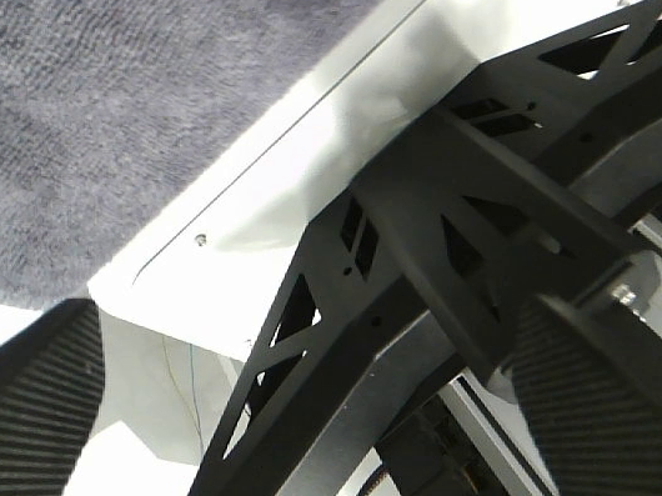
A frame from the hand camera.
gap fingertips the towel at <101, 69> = 3in
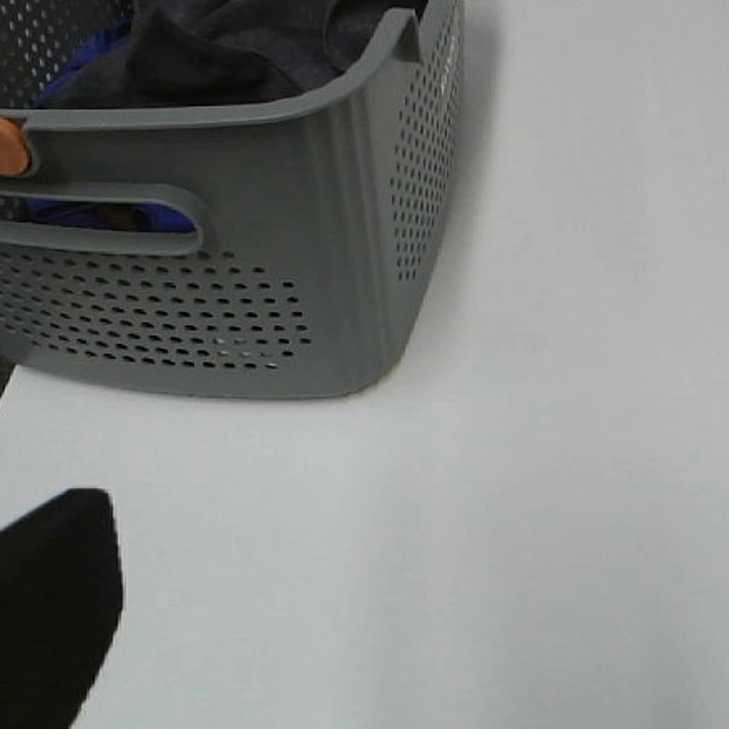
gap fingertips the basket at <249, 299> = 10in
